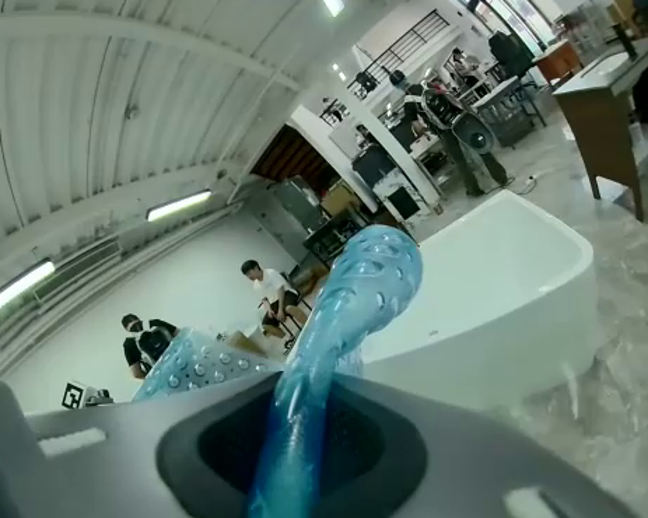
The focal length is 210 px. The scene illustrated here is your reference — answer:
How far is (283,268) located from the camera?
17.575 feet

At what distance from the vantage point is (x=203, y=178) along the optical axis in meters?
2.95

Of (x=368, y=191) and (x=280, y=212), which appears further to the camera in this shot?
(x=280, y=212)

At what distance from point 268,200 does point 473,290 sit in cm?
556.6

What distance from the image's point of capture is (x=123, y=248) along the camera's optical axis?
8.374 ft

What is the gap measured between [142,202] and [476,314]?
3421 millimetres

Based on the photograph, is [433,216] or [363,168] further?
[363,168]

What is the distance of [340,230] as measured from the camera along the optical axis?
3838 millimetres

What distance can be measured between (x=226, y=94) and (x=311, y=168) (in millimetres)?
2925

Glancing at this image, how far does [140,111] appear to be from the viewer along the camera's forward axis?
4.110 ft

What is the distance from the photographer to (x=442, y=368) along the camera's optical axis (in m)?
0.68

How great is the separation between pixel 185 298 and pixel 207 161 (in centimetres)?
236.2

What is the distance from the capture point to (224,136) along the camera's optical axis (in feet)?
8.80

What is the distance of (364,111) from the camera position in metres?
2.81

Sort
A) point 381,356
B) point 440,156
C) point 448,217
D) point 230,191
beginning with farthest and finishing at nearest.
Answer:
point 230,191, point 440,156, point 448,217, point 381,356

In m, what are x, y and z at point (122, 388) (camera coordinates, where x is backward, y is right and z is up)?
(-1.826, -2.689, -1.764)

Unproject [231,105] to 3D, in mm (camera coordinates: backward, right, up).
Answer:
(-2231, -1133, 1991)
